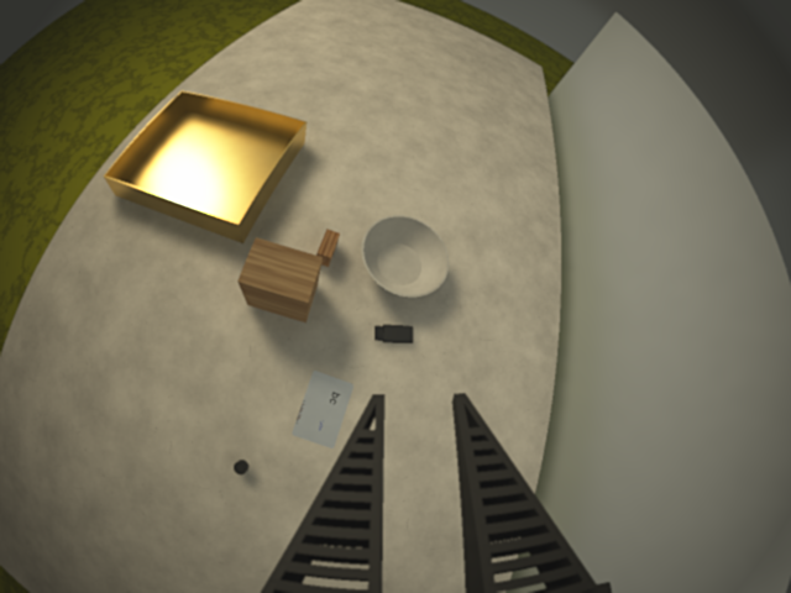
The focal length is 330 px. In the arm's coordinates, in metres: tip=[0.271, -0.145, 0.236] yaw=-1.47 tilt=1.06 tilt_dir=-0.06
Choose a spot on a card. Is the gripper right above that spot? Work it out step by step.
Card: pixel (323, 409)
Going straight down, the gripper lands at: (335, 409)
Error right in the picture ≈ -0.015 m
Error up in the picture ≈ -0.001 m
Picture right, in the arm's axes = (cos(yaw), sin(yaw)) = (cos(-1.47), sin(-1.47)) = (0.101, -0.995)
Picture up, in the arm's axes = (-sin(yaw), cos(yaw)) = (0.995, 0.101)
Move = error right × picture right + error up × picture up = -0.015 × (0.101, -0.995) + (-0.001) × (0.995, 0.101) = (-0.003, 0.015) m
New position = tip + move = (0.271, -0.145) + (-0.003, 0.015) = (0.268, -0.130) m
Length of the move = √((-0.003)² + 0.015²) = 0.015 m
Lined up (within 0.02 m)? 0.015 < 0.02, so yes
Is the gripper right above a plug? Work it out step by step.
Plug: pixel (394, 334)
Going straight down, the gripper lands at: (335, 409)
Error right in the picture ≈ 0.073 m
Error up in the picture ≈ 0.100 m
Picture right, in the arm's axes = (cos(yaw), sin(yaw)) = (cos(-1.47), sin(-1.47)) = (0.101, -0.995)
Picture up, in the arm's axes = (-sin(yaw), cos(yaw)) = (0.995, 0.101)
Move = error right × picture right + error up × picture up = 0.073 × (0.101, -0.995) + 0.100 × (0.995, 0.101) = (0.107, -0.063) m
New position = tip + move = (0.271, -0.145) + (0.107, -0.063) = (0.378, -0.208) m
Length of the move = √(0.107² + (-0.063)²) = 0.124 m
Lined up (within 0.02 m)? 0.124 ≥ 0.02, so no
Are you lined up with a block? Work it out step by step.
Block: pixel (279, 279)
Going straight down, the gripper lands at: (335, 409)
Error right in the picture ≈ -0.076 m
Error up in the picture ≈ 0.129 m
Picture right, in the arm's axes = (cos(yaw), sin(yaw)) = (cos(-1.47), sin(-1.47)) = (0.101, -0.995)
Picture up, in the arm's axes = (-sin(yaw), cos(yaw)) = (0.995, 0.101)
Move = error right × picture right + error up × picture up = -0.076 × (0.101, -0.995) + 0.129 × (0.995, 0.101) = (0.121, 0.089) m
New position = tip + move = (0.271, -0.145) + (0.121, 0.089) = (0.392, -0.056) m
Length of the move = √(0.121² + 0.089²) = 0.150 m
Lined up (within 0.02 m)? 0.150 ≥ 0.02, so no
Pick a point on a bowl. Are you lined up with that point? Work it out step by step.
Bowl: pixel (404, 256)
Going straight down, the gripper lands at: (335, 409)
Error right in the picture ≈ 0.090 m
Error up in the picture ≈ 0.219 m
Picture right, in the arm's axes = (cos(yaw), sin(yaw)) = (cos(-1.47), sin(-1.47)) = (0.101, -0.995)
Picture up, in the arm's axes = (-sin(yaw), cos(yaw)) = (0.995, 0.101)
Move = error right × picture right + error up × picture up = 0.090 × (0.101, -0.995) + 0.219 × (0.995, 0.101) = (0.227, -0.067) m
New position = tip + move = (0.271, -0.145) + (0.227, -0.067) = (0.498, -0.212) m
Length of the move = √(0.227² + (-0.067)²) = 0.237 m
Lined up (within 0.02 m)? 0.237 ≥ 0.02, so no
